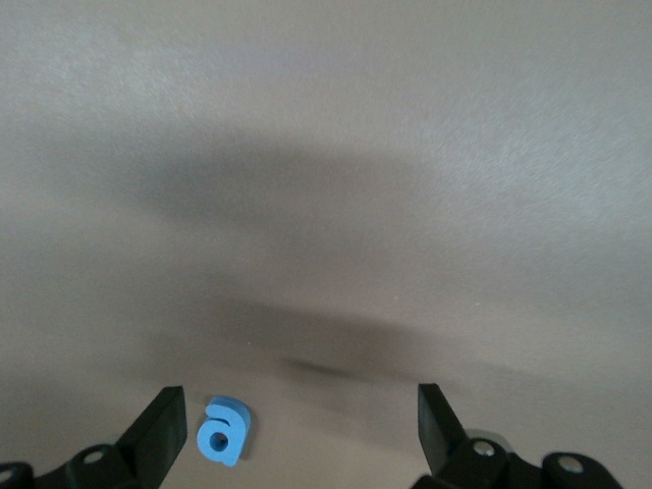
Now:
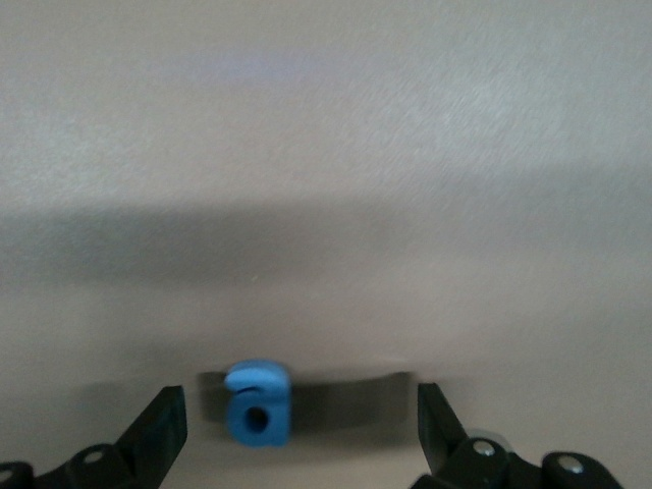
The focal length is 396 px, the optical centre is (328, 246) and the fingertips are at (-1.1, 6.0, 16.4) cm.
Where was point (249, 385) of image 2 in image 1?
[220, 417]
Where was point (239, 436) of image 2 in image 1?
[203, 449]
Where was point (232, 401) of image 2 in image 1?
[205, 424]
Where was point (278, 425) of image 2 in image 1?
[233, 449]
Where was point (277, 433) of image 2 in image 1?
[231, 455]
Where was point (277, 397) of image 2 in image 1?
[238, 432]
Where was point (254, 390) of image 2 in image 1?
[222, 421]
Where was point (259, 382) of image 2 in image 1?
[228, 417]
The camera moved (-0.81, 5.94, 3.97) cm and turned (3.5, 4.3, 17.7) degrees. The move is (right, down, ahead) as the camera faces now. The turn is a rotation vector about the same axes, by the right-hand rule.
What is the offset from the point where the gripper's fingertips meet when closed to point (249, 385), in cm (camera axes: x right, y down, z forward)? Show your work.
In image 1: (220, 417)
Lens distortion: small
With the camera's turn undone = (220, 417) rotated by (-3.5, -4.3, -17.7) degrees = (248, 481)
Disparity in y = 481 - 385 = 96 px
Pixels from centre = 481 - 246 = 235 px
Depth = (focal length * move down - pixels from centre * move ahead) / disparity = (396 * 5.94 - 235 * 3.97) / 96 = (2352.24 - 932.95) / 96 = 1419.29 / 96 = 14.8 cm
Right of the camera = (x - centre x) * depth / focal length = (249 - 328) * 14.8 / 396 = -3.0 cm
Down from the camera = (y - centre y) * depth / focal length = (385 - 246) * 14.8 / 396 = 5.2 cm
From the fingertips = (right, down, depth) - fingertips = (-3.0, 5.2, 14.8) - (-1.1, 6.0, 16.4) = (-1.9, -0.8, -1.6) cm
Between the fingers? yes
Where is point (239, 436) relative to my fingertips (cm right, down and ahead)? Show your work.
In image 1: (203, 449)
Lens distortion: small
With the camera's turn undone = (203, 449) rotated by (-3.5, -4.3, -17.7) degrees = (241, 520)
Disparity in y = 520 - 436 = 84 px
Pixels from centre = 520 - 246 = 274 px
Depth = (focal length * move down - pixels from centre * move ahead) / disparity = (396 * 5.94 - 274 * 3.97) / 84 = (2352.24 - 1087.78) / 84 = 1264.46 / 84 = 15.1 cm
Right of the camera = (x - centre x) * depth / focal length = (239 - 328) * 15.1 / 396 = -3.4 cm
Down from the camera = (y - centre y) * depth / focal length = (436 - 246) * 15.1 / 396 = 7.2 cm
From the fingertips = (right, down, depth) - fingertips = (-3.4, 7.2, 15.1) - (-1.1, 6.0, 16.4) = (-2.3, 1.2, -1.3) cm
Between the fingers? maybe
